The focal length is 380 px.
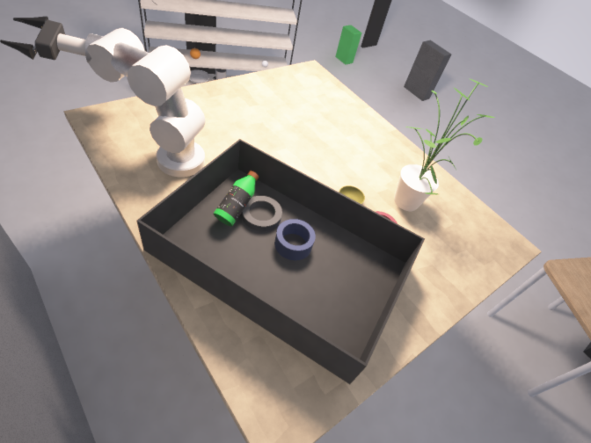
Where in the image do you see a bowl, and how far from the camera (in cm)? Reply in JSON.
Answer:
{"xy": [353, 193], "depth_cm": 122.3}

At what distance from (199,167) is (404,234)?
2.086 ft

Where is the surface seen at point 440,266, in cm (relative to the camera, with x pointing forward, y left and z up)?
(110.2, -42.5, -13.2)

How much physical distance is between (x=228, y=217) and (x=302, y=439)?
0.549 meters

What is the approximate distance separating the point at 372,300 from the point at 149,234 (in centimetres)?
57.9

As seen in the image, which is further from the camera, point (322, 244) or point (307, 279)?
point (322, 244)

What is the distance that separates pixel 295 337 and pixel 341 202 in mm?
407

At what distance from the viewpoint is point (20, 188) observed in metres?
1.913

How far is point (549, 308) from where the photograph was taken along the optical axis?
197.7 centimetres

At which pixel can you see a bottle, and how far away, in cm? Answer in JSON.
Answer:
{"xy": [237, 199], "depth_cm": 102.8}

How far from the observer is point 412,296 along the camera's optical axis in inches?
40.17

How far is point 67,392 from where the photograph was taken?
122.2 cm

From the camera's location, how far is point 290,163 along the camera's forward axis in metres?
1.277

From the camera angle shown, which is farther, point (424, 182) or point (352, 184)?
point (352, 184)

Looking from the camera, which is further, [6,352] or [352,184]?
[352,184]

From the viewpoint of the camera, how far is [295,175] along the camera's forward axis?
109.6 centimetres

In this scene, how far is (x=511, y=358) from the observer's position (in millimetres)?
1765

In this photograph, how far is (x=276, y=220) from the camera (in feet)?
3.527

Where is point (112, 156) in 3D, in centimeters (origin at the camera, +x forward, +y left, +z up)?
(116.2, 55.3, 19.9)
